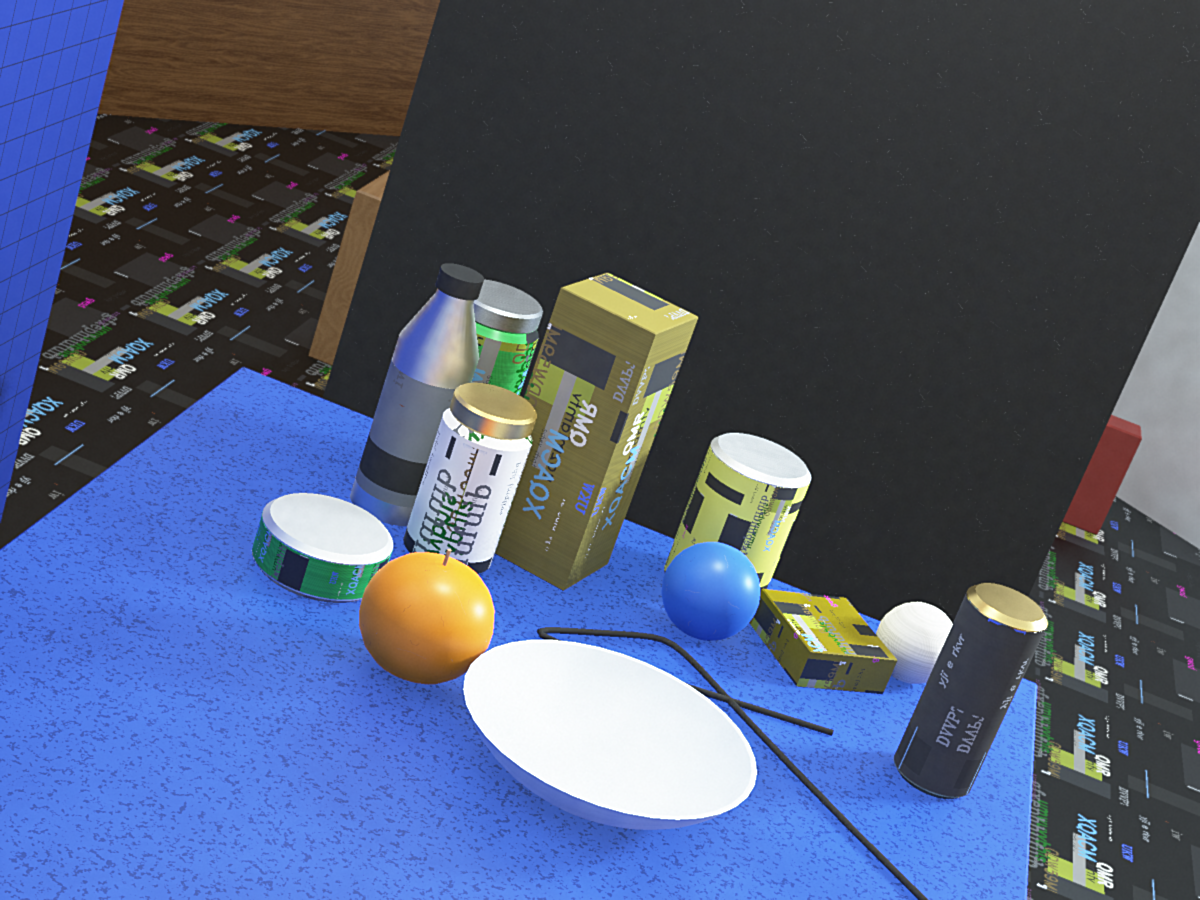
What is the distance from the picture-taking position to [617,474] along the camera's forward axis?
140.1 cm

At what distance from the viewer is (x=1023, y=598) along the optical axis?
1304mm

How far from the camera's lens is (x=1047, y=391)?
1.776 meters

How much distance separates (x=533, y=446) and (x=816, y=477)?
1.663ft

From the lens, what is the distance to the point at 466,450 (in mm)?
1338

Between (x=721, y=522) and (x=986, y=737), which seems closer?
(x=986, y=737)

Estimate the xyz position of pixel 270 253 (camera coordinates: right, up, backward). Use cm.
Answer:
(-72.8, 43.4, -459.5)

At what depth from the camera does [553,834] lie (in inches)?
45.00

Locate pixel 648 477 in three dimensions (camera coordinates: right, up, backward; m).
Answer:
(0.044, -0.025, -1.880)

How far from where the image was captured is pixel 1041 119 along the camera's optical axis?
170.5cm

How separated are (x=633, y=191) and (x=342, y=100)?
3.899 meters

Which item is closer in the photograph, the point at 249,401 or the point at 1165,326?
the point at 249,401

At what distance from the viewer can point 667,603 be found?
139.5 cm

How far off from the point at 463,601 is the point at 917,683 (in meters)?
0.387

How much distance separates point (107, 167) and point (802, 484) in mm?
3622

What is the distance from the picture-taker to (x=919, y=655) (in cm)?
142.4

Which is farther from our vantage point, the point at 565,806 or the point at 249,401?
the point at 249,401
